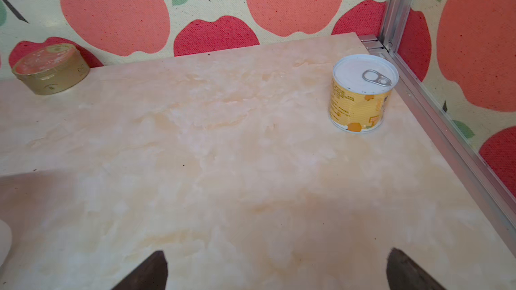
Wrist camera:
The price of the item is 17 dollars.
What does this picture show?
A pale marbled tabletop holds a couple of tins near a fruit-patterned backdrop, with a white object partly in view at the left and dark gripper tips at the bottom.
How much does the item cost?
17 dollars
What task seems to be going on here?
A gripper seems to be about to pick up or move something on the table, though the exact task isn't clear.
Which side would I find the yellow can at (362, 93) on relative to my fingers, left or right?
right
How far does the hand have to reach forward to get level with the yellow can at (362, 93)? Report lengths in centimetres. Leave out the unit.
18.7
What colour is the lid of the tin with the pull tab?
The lid is white or pale silver.
